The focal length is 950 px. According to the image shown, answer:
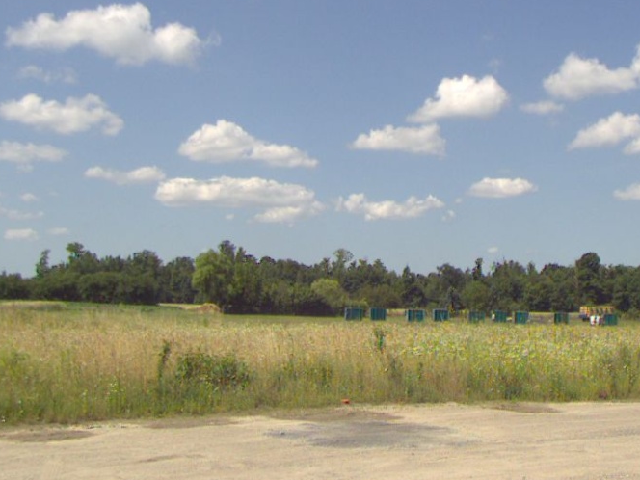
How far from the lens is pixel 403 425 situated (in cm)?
1375

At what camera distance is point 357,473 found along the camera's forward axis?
9.56 metres

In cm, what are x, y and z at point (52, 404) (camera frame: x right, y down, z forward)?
(-402, 238, 1429)

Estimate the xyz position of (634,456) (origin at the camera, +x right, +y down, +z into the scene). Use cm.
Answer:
(368, 243, 1083)

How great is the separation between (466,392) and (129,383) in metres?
6.59

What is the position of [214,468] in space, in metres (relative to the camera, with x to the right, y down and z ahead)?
(-1.12, 2.33, 9.93)

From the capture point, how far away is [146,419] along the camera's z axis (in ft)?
46.3

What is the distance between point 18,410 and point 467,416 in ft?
22.5

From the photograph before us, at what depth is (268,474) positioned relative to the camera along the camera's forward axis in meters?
9.51

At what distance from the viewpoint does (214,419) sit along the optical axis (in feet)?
45.2

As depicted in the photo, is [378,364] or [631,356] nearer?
[378,364]

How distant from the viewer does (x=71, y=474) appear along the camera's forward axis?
925cm

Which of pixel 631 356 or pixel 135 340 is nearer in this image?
pixel 135 340

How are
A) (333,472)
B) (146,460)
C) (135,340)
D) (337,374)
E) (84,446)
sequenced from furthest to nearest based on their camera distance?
(337,374), (135,340), (84,446), (146,460), (333,472)

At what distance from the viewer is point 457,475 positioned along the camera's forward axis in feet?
31.3

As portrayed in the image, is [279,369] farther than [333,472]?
Yes

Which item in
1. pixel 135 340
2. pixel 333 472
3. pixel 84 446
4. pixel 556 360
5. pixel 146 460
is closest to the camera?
pixel 333 472

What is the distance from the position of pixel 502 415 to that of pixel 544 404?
2.50 m

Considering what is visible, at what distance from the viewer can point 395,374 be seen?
1834 cm

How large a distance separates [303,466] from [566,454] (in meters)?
3.21

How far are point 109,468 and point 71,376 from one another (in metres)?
6.11

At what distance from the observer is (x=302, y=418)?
564 inches

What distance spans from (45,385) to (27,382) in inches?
11.2
